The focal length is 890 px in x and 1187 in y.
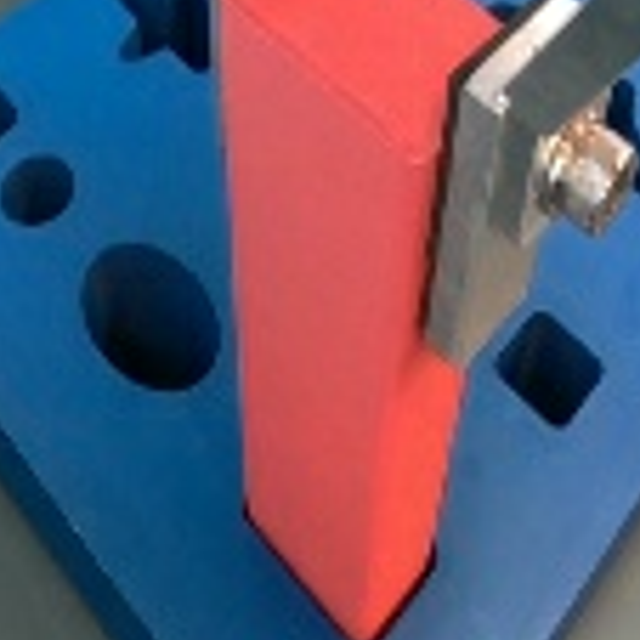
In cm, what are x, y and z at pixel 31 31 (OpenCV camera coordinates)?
(-9.6, -7.2, 29.8)

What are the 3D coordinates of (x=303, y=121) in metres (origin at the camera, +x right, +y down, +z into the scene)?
(-0.003, -0.022, 0.133)

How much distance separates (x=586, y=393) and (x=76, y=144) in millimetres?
161

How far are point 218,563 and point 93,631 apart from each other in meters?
0.063

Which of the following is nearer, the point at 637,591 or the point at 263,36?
the point at 263,36

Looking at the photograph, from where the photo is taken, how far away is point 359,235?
13.4 centimetres

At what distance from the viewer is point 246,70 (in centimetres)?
13.8

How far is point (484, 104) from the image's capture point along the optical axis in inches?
4.45

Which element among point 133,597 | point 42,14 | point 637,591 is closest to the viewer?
point 133,597

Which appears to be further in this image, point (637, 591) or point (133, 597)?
point (637, 591)

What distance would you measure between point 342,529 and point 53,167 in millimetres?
143

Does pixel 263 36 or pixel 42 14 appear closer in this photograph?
pixel 263 36

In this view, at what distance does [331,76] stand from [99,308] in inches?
6.00

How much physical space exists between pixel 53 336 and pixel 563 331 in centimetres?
13.9

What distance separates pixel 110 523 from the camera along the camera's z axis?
21.1 centimetres

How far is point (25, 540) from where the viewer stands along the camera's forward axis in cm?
26.2

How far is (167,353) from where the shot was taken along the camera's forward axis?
284 mm

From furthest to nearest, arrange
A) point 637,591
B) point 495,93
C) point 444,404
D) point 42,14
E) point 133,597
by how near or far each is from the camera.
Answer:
point 42,14 → point 637,591 → point 133,597 → point 444,404 → point 495,93

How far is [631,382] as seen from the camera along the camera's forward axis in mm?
237

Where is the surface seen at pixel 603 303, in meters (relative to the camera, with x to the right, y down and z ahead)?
(0.079, -0.003, 0.249)

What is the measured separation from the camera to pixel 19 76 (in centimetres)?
28.7

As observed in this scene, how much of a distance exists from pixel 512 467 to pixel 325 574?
0.057 m

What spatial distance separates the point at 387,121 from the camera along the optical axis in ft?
0.398
